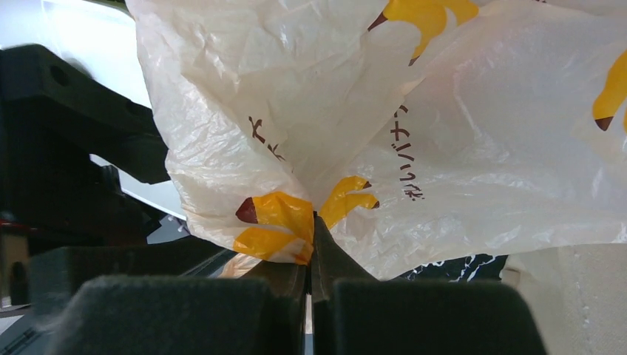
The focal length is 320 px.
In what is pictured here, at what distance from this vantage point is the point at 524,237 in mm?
200

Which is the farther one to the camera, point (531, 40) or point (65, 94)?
point (531, 40)

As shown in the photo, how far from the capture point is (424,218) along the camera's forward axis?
199mm

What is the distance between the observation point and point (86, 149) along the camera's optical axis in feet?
0.451

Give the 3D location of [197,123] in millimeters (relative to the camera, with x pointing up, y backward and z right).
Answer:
(19, -106, -39)

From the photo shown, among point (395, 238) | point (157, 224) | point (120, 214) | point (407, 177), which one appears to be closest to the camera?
point (120, 214)

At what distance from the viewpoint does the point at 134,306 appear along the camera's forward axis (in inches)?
1.27

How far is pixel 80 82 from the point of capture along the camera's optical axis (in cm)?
12.1

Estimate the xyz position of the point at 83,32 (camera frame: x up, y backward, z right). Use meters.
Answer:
(0.215, -0.458, -0.333)

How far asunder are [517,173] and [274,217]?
0.155 m

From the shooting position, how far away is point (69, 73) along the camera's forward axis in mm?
117

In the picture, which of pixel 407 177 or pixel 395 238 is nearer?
pixel 407 177

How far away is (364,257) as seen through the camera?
0.200 metres

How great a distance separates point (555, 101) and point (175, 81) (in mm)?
187

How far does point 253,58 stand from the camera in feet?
0.365

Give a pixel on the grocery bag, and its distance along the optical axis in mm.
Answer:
(458, 148), 177 mm

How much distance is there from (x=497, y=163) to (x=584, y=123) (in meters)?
0.047

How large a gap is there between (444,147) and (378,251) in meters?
0.076
